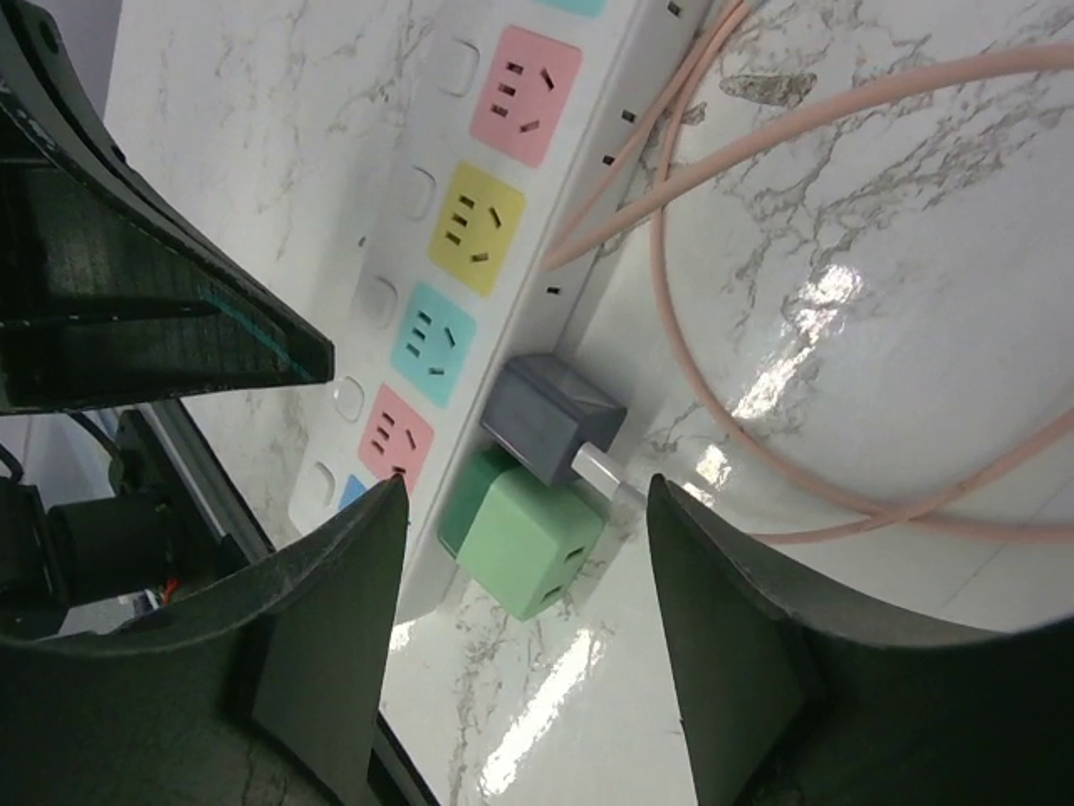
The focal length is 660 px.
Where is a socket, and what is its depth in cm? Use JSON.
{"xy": [482, 209], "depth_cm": 20.6}
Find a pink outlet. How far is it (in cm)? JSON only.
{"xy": [534, 68], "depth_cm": 19.0}
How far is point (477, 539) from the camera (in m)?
0.219
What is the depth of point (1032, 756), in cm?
4.0
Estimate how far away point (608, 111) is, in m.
0.180
